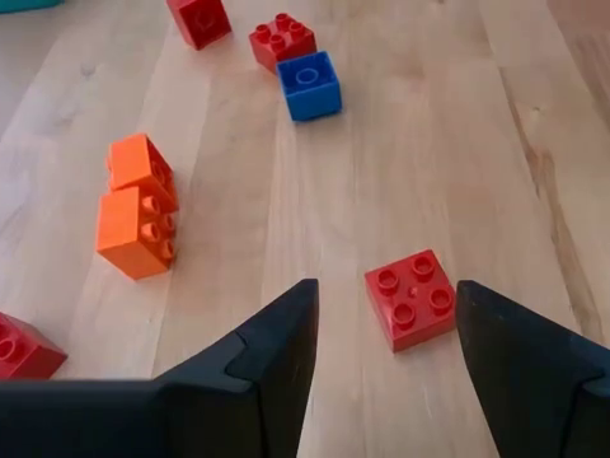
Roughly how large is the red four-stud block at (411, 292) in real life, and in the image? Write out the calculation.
Actual size ≈ 3.4 cm
Edges: (399, 261), (430, 338)
Apparent size = sqrt((430 - 399)^2 + (338 - 261)^2) = 83 px
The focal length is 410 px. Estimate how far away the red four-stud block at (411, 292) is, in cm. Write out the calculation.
Depth = focal length * actual size / apparent size = 410 * 3.4 / 83 = 16.8 cm
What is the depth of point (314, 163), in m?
0.23
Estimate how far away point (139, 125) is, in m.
0.27
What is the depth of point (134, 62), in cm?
30.0
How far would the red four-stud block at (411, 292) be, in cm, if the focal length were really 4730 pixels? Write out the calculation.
Depth = focal length * actual size / apparent size = 4730 * 3.4 / 83 = 193.8 cm
